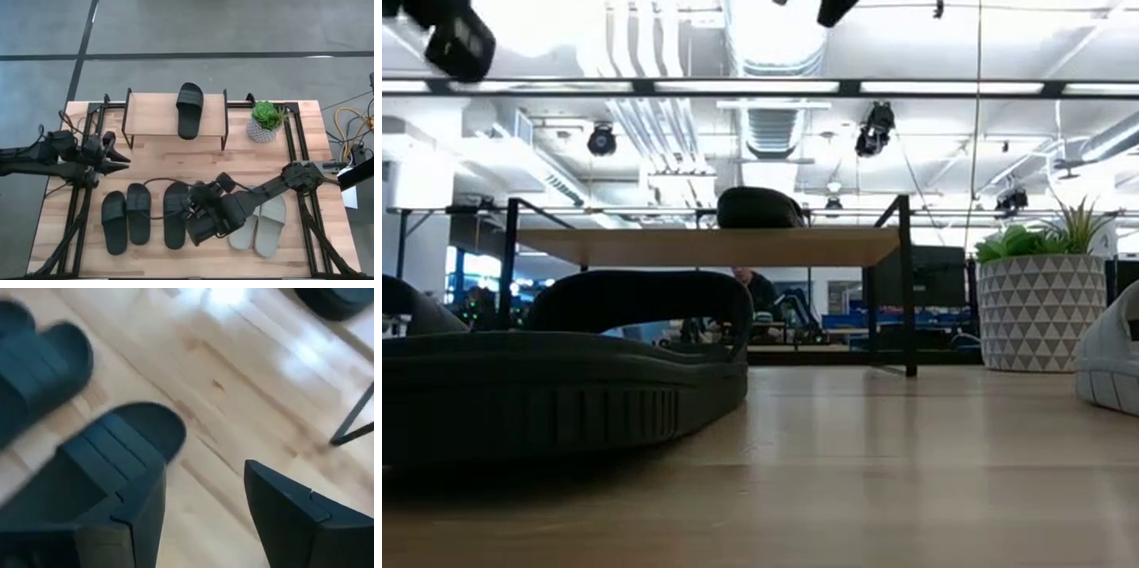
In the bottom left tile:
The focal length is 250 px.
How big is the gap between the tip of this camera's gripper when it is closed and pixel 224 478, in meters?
0.235

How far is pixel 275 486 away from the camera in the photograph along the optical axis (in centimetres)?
8.0

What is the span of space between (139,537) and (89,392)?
324 mm

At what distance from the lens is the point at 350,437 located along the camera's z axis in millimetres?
346

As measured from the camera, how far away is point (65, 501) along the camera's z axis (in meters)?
0.272

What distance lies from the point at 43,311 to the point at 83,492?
29.8 centimetres

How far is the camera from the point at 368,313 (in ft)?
0.904

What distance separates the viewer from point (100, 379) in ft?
1.190

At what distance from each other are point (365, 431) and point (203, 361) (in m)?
0.244

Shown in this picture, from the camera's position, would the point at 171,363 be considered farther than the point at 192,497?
Yes

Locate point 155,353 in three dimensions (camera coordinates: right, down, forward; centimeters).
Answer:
(-4.9, -11.5, 39.4)

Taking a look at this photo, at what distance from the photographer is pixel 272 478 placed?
88 mm

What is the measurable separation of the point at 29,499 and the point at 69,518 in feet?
0.177

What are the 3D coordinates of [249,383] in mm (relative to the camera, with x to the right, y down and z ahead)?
(99, -70, 400)

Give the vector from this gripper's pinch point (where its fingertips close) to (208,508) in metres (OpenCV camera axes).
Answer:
(0.016, 0.082, 0.209)

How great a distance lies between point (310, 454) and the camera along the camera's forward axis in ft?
1.210

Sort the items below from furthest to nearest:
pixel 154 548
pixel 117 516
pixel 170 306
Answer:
pixel 170 306
pixel 154 548
pixel 117 516

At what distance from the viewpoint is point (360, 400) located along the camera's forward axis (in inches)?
16.55

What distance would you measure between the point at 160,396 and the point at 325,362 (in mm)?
298

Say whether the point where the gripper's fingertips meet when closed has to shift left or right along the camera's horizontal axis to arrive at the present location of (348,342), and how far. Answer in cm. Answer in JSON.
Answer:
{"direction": "right", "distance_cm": 16.0}

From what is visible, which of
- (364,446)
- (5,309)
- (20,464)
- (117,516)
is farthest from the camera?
(364,446)

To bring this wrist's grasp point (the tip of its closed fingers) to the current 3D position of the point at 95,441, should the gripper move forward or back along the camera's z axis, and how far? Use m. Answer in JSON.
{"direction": "forward", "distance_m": 0.165}

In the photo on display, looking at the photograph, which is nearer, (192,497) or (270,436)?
(192,497)

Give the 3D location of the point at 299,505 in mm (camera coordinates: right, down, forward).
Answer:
(30, 21, 68)

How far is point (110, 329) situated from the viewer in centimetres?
39.9

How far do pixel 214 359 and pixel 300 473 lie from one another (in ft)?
0.701
